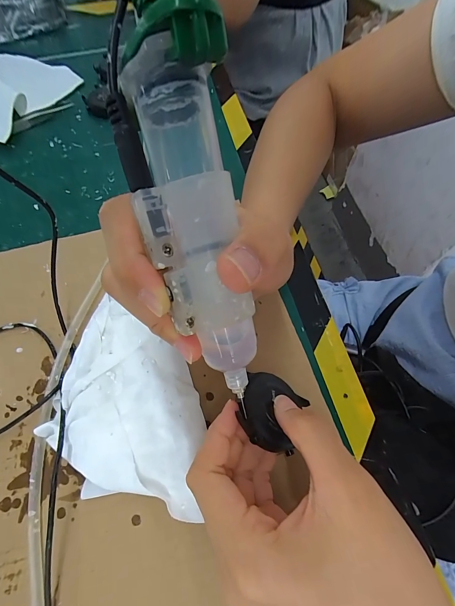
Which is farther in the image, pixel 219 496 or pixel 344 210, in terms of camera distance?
pixel 344 210

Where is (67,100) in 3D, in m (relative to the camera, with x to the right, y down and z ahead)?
(-0.194, -0.229, 0.379)

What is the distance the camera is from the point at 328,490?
107 millimetres

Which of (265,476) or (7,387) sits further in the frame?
(7,387)

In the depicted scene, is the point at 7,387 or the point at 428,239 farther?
the point at 428,239

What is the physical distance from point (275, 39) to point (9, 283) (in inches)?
24.88

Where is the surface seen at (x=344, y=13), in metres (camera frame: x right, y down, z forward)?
(0.206, -0.501, 0.644)

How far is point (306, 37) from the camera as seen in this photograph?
2.027ft

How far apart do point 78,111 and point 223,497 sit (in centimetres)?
43.5

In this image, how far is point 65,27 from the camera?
1.592 ft

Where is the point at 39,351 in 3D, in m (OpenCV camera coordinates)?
(-0.142, 0.041, 0.201)

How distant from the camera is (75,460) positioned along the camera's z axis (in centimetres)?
14.8

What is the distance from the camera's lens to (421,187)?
2.939 ft

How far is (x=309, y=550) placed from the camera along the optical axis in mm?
92

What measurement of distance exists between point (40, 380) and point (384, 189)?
3.713 feet

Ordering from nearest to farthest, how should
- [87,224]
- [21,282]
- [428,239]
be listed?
[21,282] < [87,224] < [428,239]

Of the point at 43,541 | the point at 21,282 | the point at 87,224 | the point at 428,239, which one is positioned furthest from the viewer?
the point at 428,239

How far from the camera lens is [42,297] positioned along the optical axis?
22.7cm

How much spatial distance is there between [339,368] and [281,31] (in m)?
0.646

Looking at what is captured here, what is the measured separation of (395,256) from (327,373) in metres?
0.938

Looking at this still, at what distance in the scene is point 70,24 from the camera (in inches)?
19.43

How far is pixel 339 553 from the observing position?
0.302 feet

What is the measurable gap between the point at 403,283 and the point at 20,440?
0.487 meters
